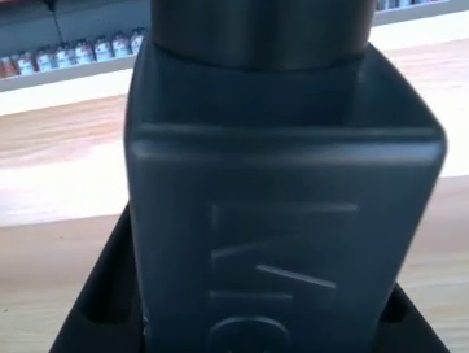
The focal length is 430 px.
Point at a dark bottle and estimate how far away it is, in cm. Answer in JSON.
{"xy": [285, 136], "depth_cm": 4.8}
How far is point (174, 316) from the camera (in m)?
0.064
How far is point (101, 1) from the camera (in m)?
1.861
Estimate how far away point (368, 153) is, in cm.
4.8
